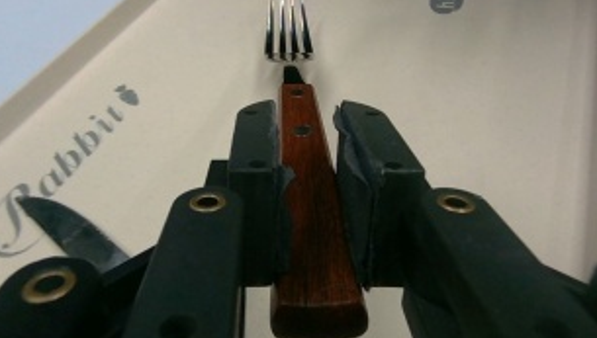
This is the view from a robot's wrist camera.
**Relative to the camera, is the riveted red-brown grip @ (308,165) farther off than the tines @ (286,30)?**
no

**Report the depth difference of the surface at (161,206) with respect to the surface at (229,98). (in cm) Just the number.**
-3.8

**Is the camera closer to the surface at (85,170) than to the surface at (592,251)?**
no

